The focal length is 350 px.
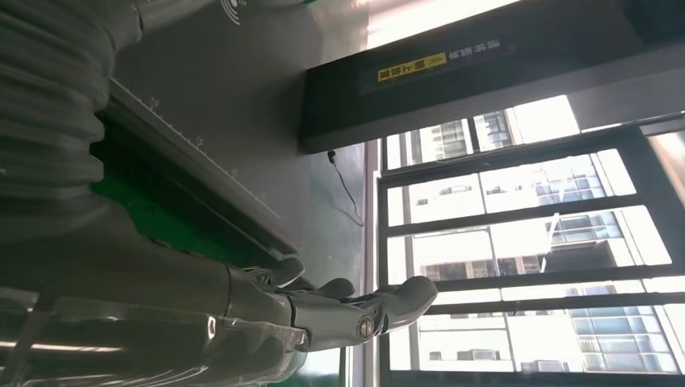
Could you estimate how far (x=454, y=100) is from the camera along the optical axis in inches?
18.66

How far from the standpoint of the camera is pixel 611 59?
404 mm

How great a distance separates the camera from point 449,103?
0.479m

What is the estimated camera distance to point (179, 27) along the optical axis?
32.8cm
